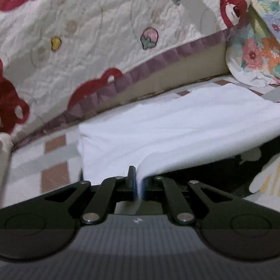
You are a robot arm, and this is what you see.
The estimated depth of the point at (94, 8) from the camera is 34.2 cm.
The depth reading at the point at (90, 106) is 50.6 cm.
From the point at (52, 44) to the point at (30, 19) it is 12.2 cm.
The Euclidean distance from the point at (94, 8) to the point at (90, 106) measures 32.2 cm.
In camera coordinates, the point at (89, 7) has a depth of 33.8 cm.
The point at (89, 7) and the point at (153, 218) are 52.9 cm apart.
